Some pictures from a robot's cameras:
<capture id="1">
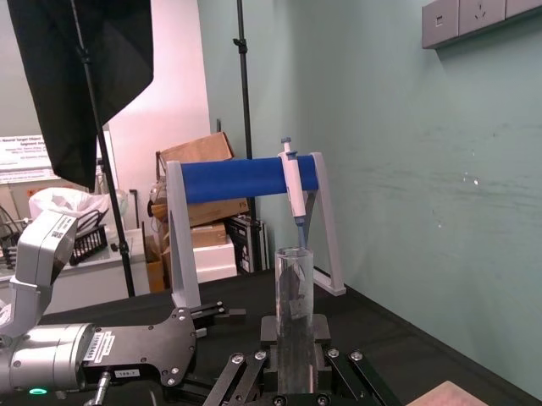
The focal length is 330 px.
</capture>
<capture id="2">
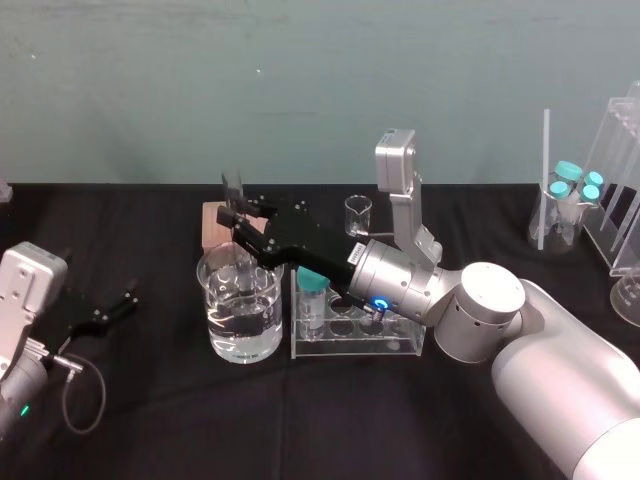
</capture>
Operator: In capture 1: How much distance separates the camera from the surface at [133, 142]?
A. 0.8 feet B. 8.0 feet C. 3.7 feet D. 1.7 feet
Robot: B
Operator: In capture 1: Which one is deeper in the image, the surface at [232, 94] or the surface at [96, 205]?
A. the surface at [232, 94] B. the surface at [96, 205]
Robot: A
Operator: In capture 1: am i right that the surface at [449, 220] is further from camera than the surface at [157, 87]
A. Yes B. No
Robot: B
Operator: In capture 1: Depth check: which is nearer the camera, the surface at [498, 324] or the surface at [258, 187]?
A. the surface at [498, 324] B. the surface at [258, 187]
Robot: B
